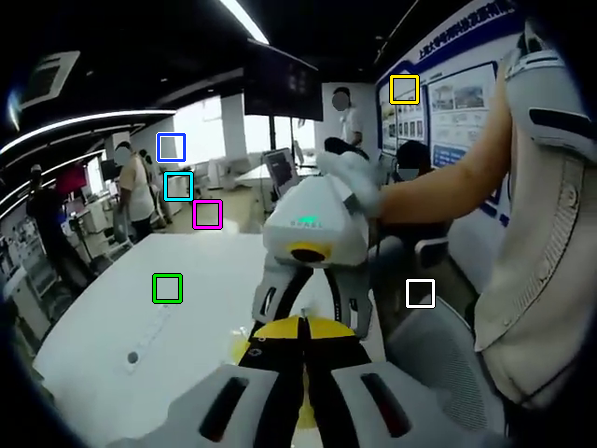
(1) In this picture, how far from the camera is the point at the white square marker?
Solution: It's roughly 145 cm from the lens.
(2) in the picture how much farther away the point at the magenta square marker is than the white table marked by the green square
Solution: About 298 cm.
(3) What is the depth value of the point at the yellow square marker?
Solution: 220 cm.
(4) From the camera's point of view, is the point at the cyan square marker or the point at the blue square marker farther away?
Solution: I think the point at the blue square marker.
